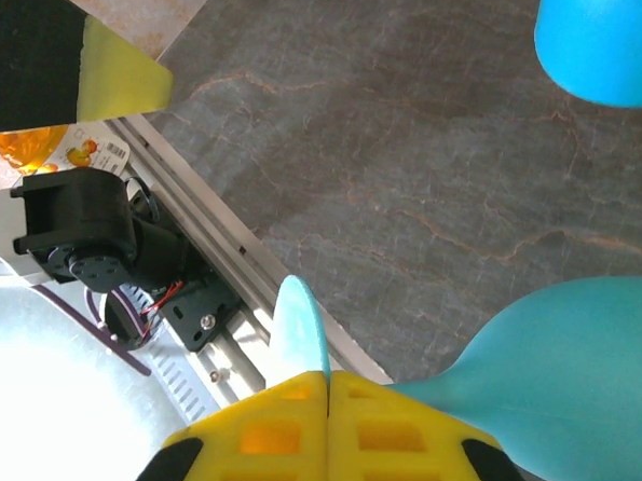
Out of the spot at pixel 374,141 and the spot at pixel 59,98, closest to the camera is the spot at pixel 59,98.
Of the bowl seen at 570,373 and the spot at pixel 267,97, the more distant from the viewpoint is the spot at pixel 267,97.
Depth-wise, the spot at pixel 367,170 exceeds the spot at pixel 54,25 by 246 mm.
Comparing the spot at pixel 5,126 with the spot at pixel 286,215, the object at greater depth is the spot at pixel 286,215.
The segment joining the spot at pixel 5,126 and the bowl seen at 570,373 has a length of 194 mm.
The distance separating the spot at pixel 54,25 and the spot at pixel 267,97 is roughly 332 mm.
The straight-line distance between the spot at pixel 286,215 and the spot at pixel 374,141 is 107 mm.
